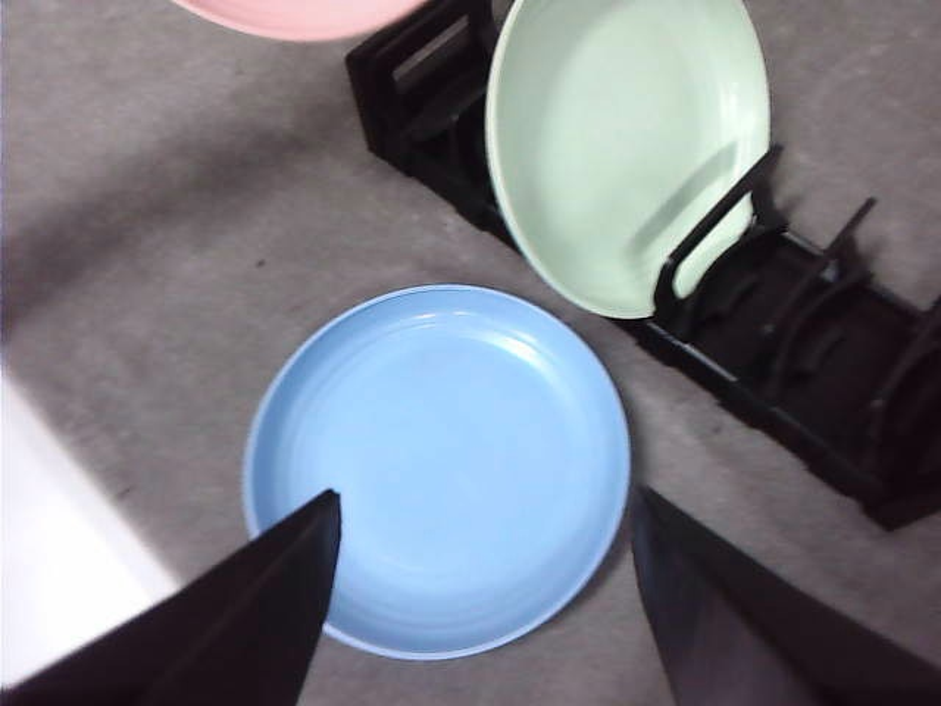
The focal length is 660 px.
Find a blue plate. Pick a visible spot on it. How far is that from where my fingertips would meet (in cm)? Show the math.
Where the fingertips would meet: at (487, 510), depth ~ 12.3 cm
Blue plate: at (438, 464), depth ~ 36.3 cm
Forward = object depth - fingertip depth = 36.3 - 12.3 = 24.0 cm
Right of the fingertips ~ -2.5 cm
Down from the fingertips ~ 3.2 cm
Distance = sqrt(forward**2 + right**2 + down**2) = sqrt(24.0**2 + (-2.5)**2 + 3.2**2) = 24.3 cm
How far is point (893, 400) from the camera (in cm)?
34.9
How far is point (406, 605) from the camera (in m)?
0.33
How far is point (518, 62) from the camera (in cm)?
31.7
